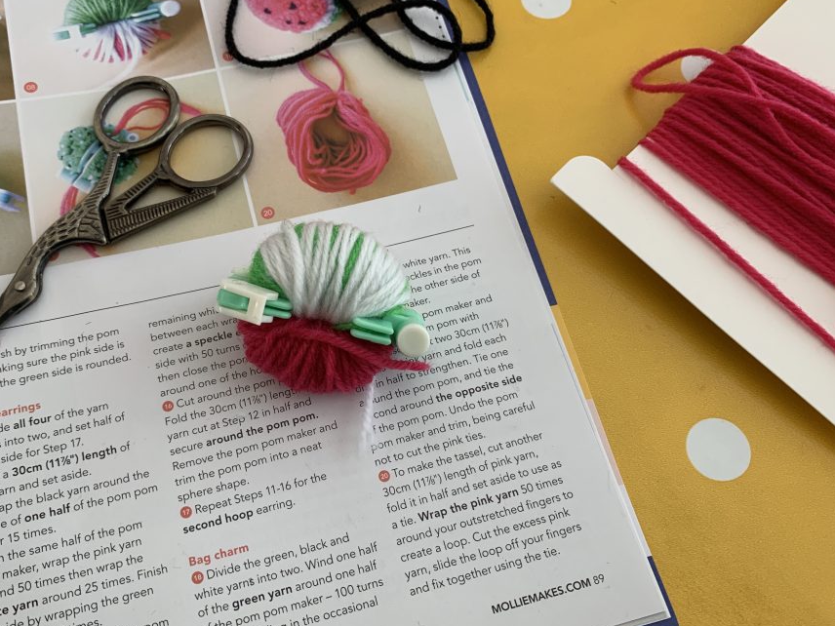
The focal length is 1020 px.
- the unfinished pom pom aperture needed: 40 millimeters
